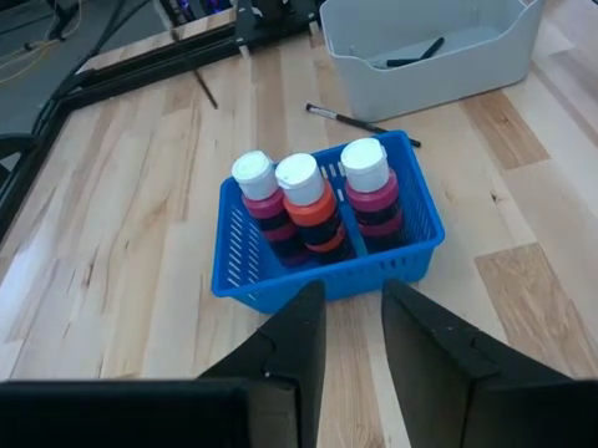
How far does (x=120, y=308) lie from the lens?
1.199 ft

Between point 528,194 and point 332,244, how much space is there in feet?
0.527

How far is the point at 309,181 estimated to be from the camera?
246mm

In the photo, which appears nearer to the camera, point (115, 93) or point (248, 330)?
point (248, 330)

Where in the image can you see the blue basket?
[415, 239]

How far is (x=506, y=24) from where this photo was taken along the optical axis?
0.416 m

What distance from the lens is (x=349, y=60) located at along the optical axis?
349 mm

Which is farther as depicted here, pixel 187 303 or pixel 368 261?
pixel 187 303

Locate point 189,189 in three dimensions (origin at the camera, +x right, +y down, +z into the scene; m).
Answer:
(-0.116, -0.037, 0.442)

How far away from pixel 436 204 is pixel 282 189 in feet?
0.465

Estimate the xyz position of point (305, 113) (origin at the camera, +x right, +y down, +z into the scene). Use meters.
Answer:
(0.009, -0.126, 0.462)

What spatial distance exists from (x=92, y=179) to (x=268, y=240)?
321mm

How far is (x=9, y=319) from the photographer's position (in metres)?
0.402

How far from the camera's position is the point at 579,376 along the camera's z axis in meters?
0.219

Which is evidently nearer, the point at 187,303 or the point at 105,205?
the point at 187,303

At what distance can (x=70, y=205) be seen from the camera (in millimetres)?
495

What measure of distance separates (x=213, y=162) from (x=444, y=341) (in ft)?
1.375

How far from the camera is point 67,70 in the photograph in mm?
3214
